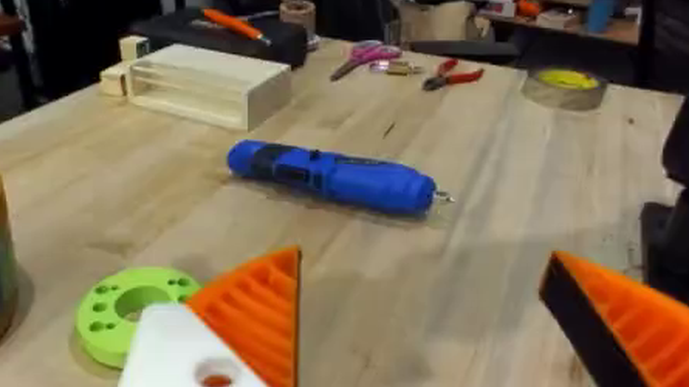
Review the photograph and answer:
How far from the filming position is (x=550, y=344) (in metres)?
0.41

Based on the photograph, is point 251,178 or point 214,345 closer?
point 214,345

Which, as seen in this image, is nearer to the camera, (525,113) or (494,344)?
(494,344)

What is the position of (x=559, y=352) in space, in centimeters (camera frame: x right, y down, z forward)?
(14.8, 11.0, 40.2)

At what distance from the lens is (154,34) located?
79.9cm

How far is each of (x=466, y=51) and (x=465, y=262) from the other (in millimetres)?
841

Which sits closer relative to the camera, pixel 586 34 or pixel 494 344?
pixel 494 344

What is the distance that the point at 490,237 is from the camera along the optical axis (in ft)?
1.71

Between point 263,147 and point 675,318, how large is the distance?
0.43 metres

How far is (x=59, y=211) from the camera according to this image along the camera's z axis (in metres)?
0.50

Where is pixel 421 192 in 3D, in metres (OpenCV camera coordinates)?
(0.068, 0.000, 0.512)

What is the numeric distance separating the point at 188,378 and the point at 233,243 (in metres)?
0.35

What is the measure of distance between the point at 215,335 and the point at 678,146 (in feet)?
1.26

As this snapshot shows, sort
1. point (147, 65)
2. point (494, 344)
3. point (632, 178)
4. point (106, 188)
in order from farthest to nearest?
point (147, 65)
point (632, 178)
point (106, 188)
point (494, 344)

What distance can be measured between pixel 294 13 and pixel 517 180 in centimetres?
49.8

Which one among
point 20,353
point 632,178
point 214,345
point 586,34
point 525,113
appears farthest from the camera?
point 586,34

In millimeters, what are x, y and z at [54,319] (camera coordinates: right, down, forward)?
(-207, 90, 380)

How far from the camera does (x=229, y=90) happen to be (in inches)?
26.36

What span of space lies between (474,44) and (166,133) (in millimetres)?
826

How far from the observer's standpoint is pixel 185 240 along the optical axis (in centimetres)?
47.5

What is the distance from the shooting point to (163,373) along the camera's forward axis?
0.416 feet

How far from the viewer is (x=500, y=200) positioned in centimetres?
58.1

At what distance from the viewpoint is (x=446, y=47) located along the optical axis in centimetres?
124.0
